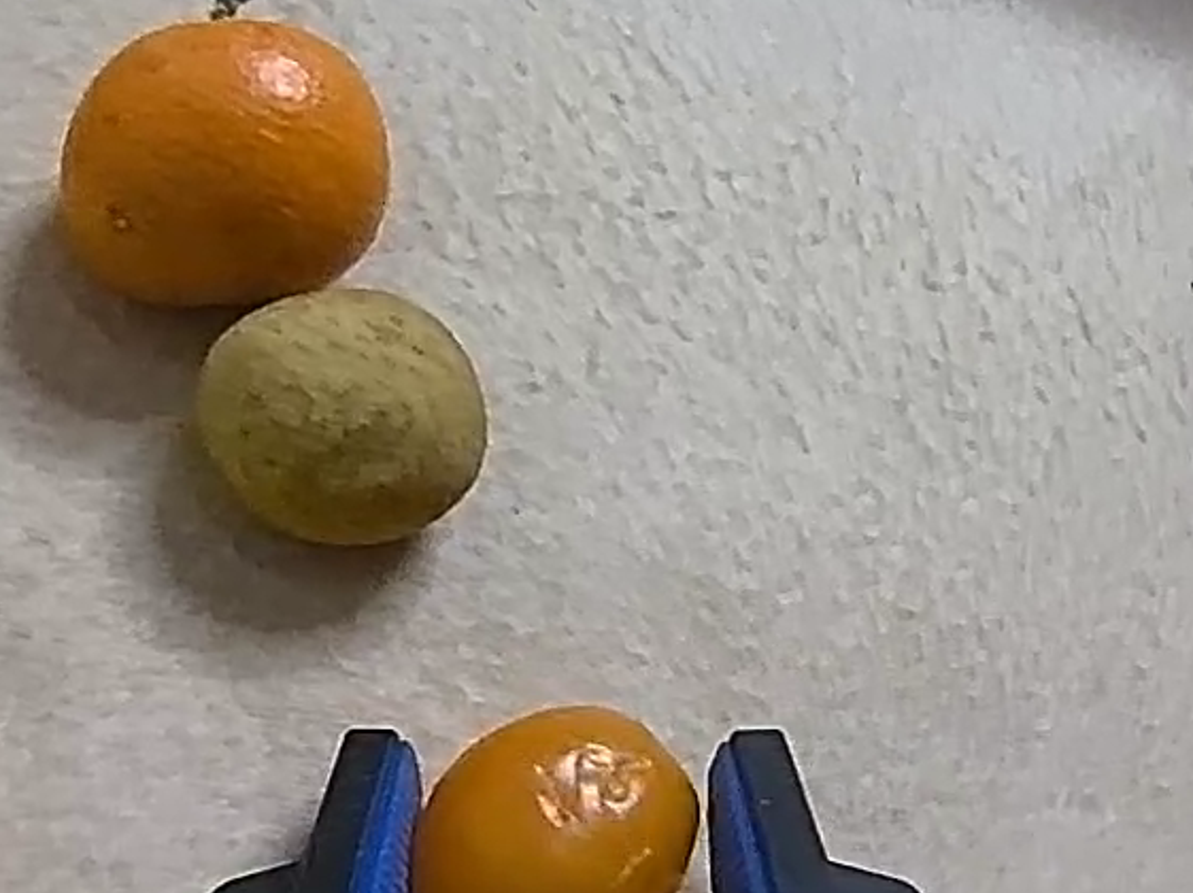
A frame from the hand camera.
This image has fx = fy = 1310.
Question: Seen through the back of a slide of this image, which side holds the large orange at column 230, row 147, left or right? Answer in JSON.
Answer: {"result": "right"}

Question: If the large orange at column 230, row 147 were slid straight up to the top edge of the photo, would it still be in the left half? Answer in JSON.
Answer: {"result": "yes"}

